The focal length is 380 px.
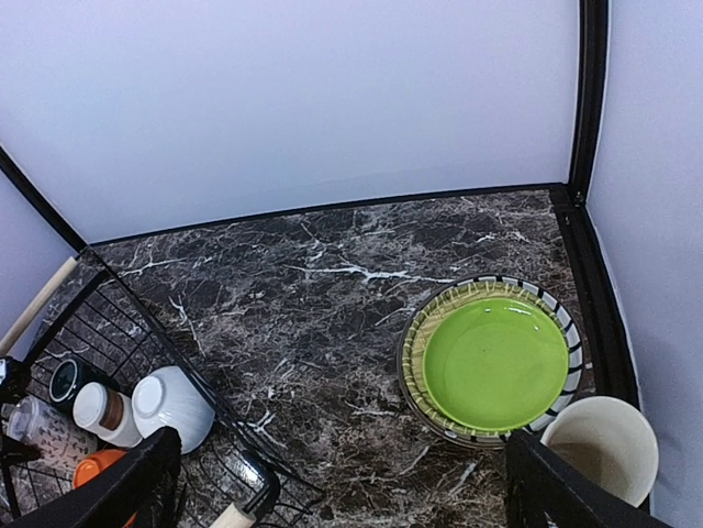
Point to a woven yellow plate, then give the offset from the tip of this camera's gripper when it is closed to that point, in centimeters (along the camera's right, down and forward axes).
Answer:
(416, 364), offset (7.9, 5.3, 28.7)

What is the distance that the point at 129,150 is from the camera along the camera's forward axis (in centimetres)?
62.8

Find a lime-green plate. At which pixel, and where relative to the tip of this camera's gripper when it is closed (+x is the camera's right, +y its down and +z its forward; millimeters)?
(497, 364), offset (158, 50, 259)

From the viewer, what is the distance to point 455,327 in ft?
1.288

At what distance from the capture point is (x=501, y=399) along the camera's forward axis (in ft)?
1.061

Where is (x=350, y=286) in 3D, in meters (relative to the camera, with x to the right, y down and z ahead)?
(0.013, 0.030, 0.524)

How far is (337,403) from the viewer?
1.380 feet

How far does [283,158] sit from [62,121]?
485 mm

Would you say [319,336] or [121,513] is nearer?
[121,513]

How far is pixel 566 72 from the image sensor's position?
15.98 inches

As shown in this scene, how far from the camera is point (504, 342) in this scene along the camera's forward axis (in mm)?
364

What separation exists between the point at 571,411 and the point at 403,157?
1.480 ft

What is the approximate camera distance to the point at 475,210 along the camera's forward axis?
543 mm

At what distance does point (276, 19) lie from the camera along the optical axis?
0.423 m

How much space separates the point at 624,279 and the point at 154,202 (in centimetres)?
86.3

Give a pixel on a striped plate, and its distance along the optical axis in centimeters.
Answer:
[566,319], 36.7 centimeters

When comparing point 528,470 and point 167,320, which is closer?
point 528,470

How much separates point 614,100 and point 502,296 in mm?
300

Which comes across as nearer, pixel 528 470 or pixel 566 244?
pixel 528 470

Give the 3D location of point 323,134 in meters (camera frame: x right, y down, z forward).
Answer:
(-0.028, -0.202, 0.563)
